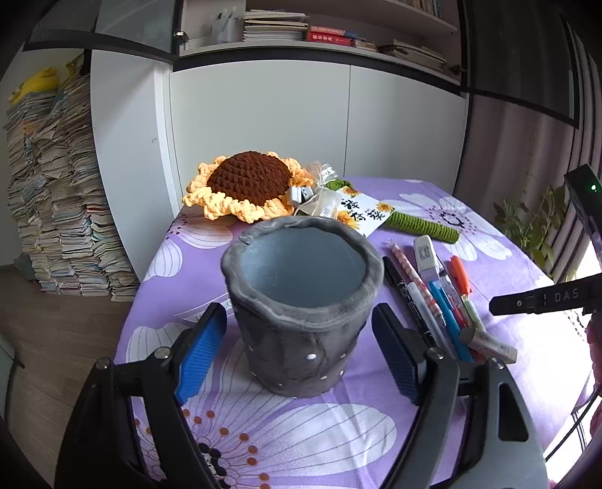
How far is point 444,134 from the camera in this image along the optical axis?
2.257 feet

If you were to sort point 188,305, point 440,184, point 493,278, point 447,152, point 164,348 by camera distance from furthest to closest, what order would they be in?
1. point 440,184
2. point 447,152
3. point 493,278
4. point 188,305
5. point 164,348

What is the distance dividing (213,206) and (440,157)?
86.0 centimetres

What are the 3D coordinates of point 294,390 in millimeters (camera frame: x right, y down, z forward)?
(-5, 88, 120)

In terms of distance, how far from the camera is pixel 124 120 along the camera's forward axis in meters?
0.412

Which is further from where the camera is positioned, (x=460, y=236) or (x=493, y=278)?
(x=460, y=236)

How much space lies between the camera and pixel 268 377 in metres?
0.116

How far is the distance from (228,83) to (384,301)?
634 millimetres

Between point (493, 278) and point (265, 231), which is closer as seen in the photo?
point (265, 231)

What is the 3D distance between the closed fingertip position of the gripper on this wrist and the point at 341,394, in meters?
0.072

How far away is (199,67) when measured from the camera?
441mm

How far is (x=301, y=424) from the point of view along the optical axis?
115mm

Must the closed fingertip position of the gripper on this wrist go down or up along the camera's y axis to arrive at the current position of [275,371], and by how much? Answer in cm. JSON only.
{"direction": "down", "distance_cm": 2.9}

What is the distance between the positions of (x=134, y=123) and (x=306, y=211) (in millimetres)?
563

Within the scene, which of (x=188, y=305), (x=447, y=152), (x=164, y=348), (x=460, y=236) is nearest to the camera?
(x=164, y=348)

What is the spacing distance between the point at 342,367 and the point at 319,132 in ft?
2.131

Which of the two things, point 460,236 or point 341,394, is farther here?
point 460,236

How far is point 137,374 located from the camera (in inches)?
2.40

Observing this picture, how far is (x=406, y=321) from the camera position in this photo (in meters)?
0.184

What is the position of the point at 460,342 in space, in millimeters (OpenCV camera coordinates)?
(136, 83, 152)

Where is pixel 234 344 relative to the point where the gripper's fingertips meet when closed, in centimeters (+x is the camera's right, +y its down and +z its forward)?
(-5.2, 4.2, 3.2)

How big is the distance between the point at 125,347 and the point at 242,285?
0.527ft

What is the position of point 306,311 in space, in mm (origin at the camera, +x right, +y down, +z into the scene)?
(2, 23, 79)

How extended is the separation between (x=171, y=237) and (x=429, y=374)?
0.326m

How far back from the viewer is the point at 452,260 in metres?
0.248

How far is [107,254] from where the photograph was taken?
68.9 centimetres

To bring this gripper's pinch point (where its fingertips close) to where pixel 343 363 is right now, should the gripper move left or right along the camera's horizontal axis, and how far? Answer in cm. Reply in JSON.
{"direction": "right", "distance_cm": 2.3}
